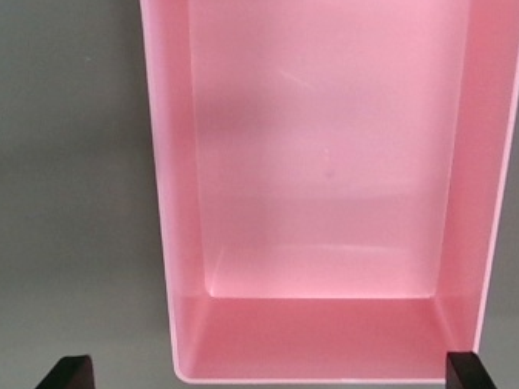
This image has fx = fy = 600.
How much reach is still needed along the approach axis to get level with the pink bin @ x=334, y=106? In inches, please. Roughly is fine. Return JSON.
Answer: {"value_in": 13}
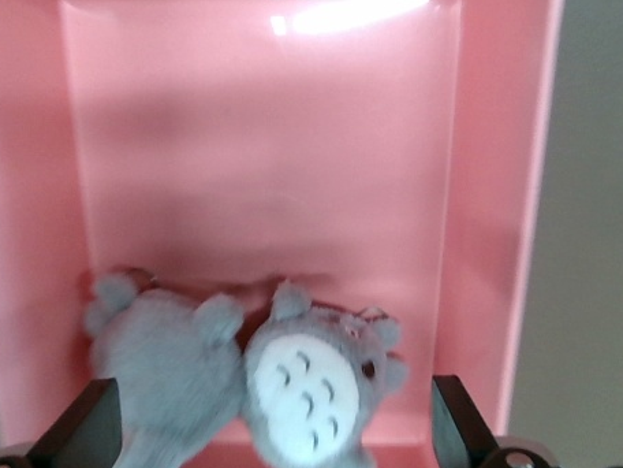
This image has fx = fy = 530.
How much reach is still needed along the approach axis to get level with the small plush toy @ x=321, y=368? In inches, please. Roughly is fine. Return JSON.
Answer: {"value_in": 4}
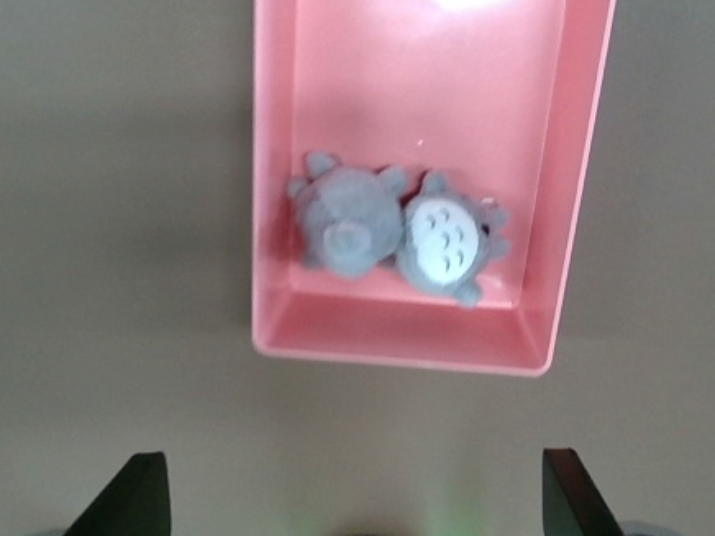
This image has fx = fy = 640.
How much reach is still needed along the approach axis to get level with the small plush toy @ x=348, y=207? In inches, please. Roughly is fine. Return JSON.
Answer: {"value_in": 14}
